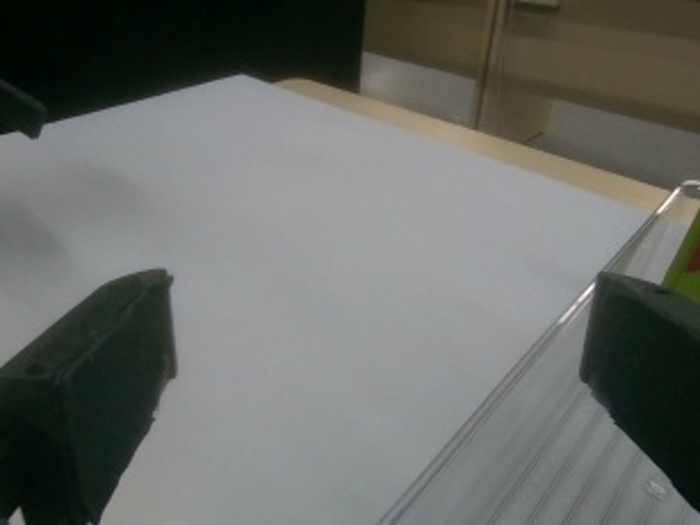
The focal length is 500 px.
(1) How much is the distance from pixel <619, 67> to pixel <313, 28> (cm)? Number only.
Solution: 88.6
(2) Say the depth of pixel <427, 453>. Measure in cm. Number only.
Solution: 21.2
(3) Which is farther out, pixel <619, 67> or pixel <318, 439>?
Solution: pixel <619, 67>
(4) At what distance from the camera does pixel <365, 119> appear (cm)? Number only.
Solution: 53.4
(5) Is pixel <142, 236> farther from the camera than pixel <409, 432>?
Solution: yes
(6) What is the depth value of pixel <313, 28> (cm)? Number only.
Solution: 133.2
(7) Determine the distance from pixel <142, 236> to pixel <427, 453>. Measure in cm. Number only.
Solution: 24.5
